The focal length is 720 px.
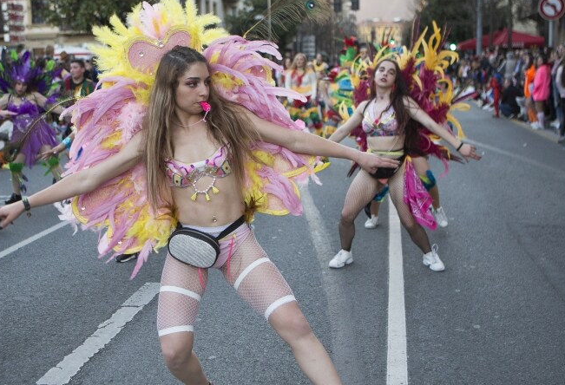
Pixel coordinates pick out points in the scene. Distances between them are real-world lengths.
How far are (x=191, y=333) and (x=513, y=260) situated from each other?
13.6 feet

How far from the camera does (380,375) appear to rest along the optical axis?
13.2 feet

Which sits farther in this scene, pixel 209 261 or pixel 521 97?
pixel 521 97

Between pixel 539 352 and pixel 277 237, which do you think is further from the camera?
pixel 277 237

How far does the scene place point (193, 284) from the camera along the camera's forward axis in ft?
10.6

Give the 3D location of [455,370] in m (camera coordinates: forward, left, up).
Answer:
(4.10, -0.98, -1.01)

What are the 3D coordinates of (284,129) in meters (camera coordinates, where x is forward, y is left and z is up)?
(3.43, -0.01, 0.30)

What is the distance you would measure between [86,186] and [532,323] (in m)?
3.16

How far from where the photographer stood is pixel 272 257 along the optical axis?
6592mm

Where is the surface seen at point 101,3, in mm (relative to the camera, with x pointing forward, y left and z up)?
(33761, 8505, 8889)

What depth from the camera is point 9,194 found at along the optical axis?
10.6 meters

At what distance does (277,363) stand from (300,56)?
41.4 feet

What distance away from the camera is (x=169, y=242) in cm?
329

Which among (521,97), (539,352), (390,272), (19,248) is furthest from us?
(521,97)

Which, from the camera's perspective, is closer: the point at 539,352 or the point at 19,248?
the point at 539,352

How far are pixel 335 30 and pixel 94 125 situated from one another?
5434 cm

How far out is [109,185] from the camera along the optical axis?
3523 mm

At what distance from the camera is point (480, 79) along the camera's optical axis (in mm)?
31698

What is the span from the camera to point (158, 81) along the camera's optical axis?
3.26 metres

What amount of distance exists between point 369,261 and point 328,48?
58.4 metres

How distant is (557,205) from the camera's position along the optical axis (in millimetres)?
8966

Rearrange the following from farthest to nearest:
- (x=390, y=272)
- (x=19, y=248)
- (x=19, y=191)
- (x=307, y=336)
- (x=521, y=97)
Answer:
1. (x=521, y=97)
2. (x=19, y=191)
3. (x=19, y=248)
4. (x=390, y=272)
5. (x=307, y=336)

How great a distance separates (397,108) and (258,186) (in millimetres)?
2894
